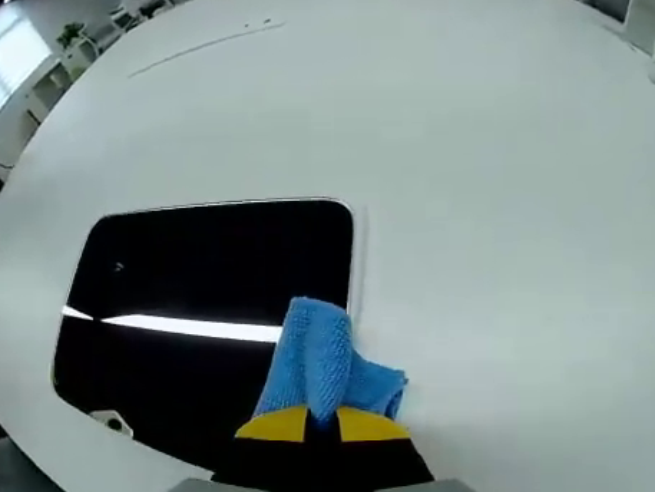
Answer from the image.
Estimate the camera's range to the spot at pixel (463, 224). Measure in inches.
6.0 in, roughly.
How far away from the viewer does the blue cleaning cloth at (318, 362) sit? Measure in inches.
Close to 4.0 in.
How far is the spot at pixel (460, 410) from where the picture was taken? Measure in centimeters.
Depth: 11.3 cm.
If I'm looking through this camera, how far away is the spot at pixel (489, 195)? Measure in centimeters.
I'd estimate 15.9 cm.
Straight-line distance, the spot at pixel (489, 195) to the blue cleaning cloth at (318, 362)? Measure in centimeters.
I get 13.6 cm.
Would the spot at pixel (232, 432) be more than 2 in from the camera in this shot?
yes
